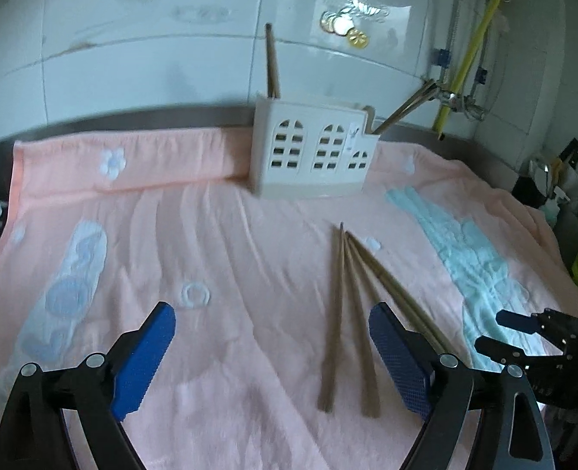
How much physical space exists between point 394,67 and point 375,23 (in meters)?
0.10

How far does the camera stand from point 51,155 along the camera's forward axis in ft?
0.81

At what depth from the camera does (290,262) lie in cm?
28.6

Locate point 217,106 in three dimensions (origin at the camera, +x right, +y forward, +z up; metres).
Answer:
(-0.103, 0.348, 0.189)

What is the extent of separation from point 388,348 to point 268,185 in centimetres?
30.8

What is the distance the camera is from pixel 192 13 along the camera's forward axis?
252 mm

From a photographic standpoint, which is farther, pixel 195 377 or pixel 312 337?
pixel 312 337

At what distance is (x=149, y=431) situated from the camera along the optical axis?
0.13 metres

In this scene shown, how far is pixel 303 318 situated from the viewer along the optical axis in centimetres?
23.2

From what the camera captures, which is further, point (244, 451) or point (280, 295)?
point (280, 295)

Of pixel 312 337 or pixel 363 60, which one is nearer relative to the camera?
pixel 312 337

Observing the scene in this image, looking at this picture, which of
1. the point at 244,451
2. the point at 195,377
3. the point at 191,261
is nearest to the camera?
the point at 244,451

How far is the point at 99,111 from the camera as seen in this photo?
288 mm

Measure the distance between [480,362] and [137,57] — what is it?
57.1cm

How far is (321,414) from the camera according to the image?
16.4 cm

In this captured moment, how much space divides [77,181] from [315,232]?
1.147 ft

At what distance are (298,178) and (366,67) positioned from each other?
25.5cm

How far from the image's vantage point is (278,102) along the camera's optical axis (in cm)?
29.3

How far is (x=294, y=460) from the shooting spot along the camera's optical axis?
134 mm

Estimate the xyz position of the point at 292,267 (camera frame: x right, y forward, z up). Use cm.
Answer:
(0.4, 28.0, -3.4)

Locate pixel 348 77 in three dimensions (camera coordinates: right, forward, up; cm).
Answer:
(10.8, 39.9, 27.3)

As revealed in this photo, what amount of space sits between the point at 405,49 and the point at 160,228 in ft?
1.73

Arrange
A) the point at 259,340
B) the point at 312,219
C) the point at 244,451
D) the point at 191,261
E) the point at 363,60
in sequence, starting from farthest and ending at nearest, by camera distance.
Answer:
the point at 363,60 → the point at 312,219 → the point at 191,261 → the point at 259,340 → the point at 244,451
